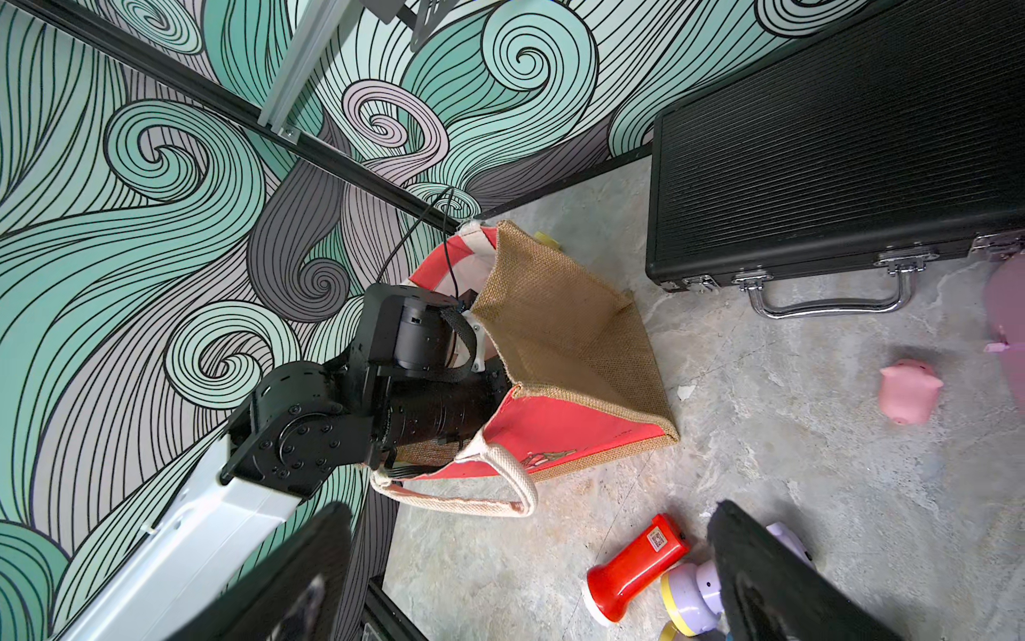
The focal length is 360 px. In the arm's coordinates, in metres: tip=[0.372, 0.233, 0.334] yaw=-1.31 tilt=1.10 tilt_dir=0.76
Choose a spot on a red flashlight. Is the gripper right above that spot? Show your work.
Red flashlight: pixel (617, 579)
Going straight down, the gripper lands at: (785, 505)
Gap right in the image ~ -0.158 m
Gap up in the image ~ -0.067 m
Image right, in the arm's axes = (cos(yaw), sin(yaw)) = (cos(-1.31), sin(-1.31)) = (0.258, -0.966)
Image up, in the arm's axes = (-sin(yaw), cos(yaw)) = (0.966, 0.258)
Move = gap right * image right + gap up * image up = -0.158 * (0.258, -0.966) + (-0.067) * (0.966, 0.258) = (-0.105, 0.135) m
New position = tip + move = (0.372, 0.233) + (-0.105, 0.135) = (0.267, 0.368) m
Distance to move = sqrt((-0.105)**2 + 0.135**2) = 0.171 m
Lined up (within 0.02 m)? 0.171 >= 0.02, so no
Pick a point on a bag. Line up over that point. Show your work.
Bag: pixel (582, 412)
Going straight down, the gripper lands at: (785, 505)
Gap right in the image ~ -0.108 m
Gap up in the image ~ 0.068 m
Image right, in the arm's axes = (cos(yaw), sin(yaw)) = (cos(-1.31), sin(-1.31)) = (0.258, -0.966)
Image up, in the arm's axes = (-sin(yaw), cos(yaw)) = (0.966, 0.258)
Move = gap right * image right + gap up * image up = -0.108 * (0.258, -0.966) + 0.068 * (0.966, 0.258) = (0.038, 0.122) m
New position = tip + move = (0.372, 0.233) + (0.038, 0.122) = (0.410, 0.355) m
Distance to move = sqrt(0.038**2 + 0.122**2) = 0.128 m
Lined up to begin with (within 0.02 m)? 0.128 >= 0.02, so no
